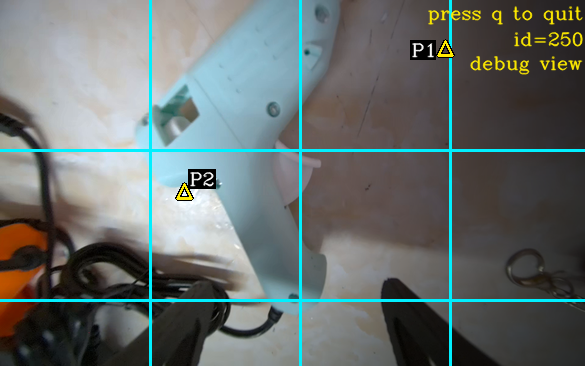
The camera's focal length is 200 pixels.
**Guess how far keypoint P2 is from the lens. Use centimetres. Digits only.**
12.4

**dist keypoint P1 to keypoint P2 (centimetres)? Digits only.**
15.4

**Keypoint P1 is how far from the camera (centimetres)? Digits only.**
9.5

